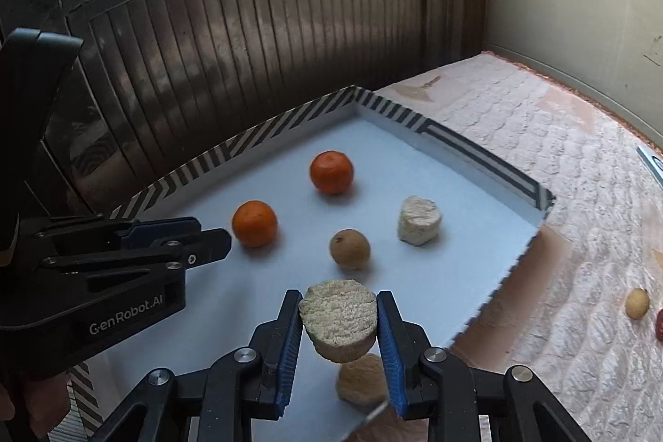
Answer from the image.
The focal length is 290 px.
the brown fruit located at [350, 248] is the destination; in depth from the camera, the white tray located at [402, 154] goes closer
Looking at the image, the brown fruit located at [350, 248] is positioned relative to the white tray located at [402, 154] in this vertical direction: down.
the on-screen vertical direction for getting the white tray located at [402, 154] to the pale rough chunk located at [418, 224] is down
